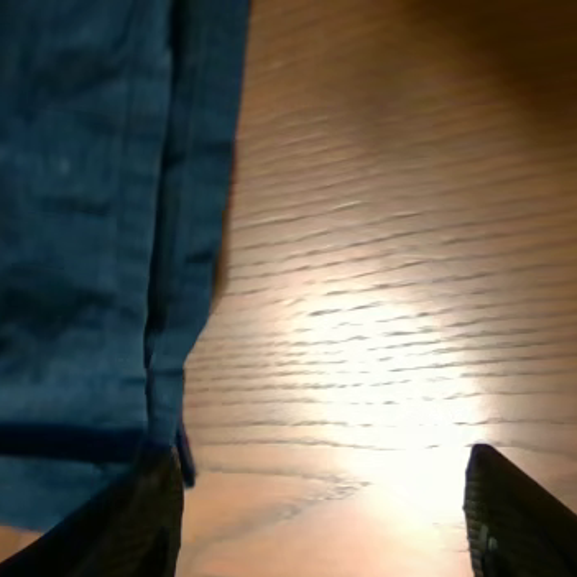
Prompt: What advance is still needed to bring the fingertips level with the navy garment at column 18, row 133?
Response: Around 10.8 cm to go.

